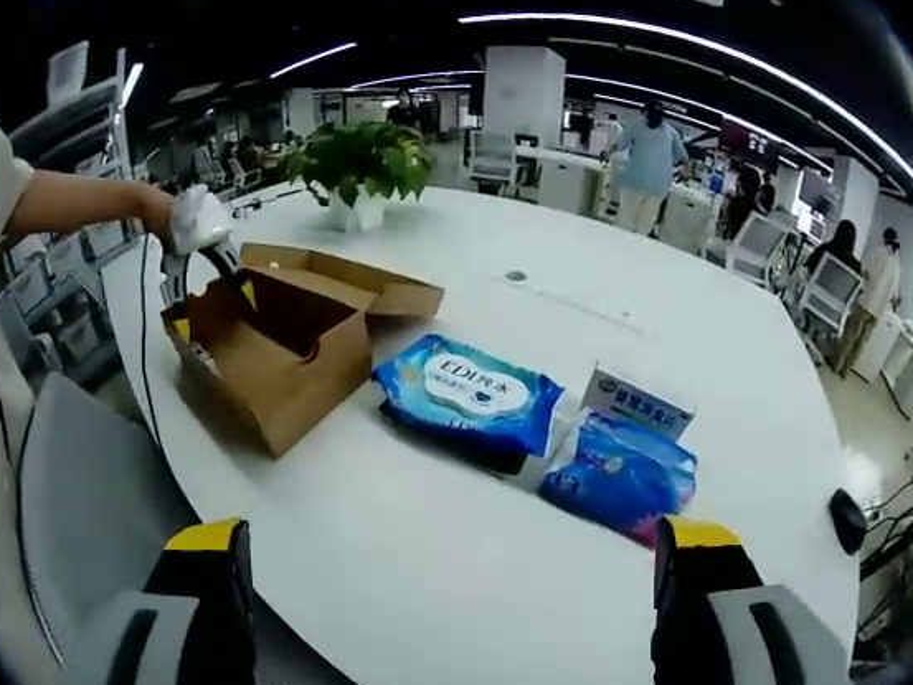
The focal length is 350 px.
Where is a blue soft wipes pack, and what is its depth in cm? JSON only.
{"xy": [448, 390], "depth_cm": 33.1}
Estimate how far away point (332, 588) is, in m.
0.222
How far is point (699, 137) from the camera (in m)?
3.559
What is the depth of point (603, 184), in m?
2.696
